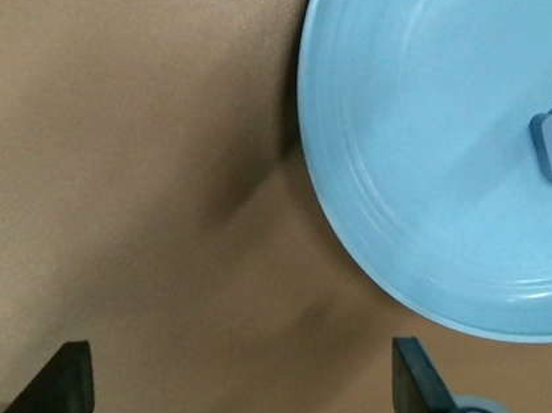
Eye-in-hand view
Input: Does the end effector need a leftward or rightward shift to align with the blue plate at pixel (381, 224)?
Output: right
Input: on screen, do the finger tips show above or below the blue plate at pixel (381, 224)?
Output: below
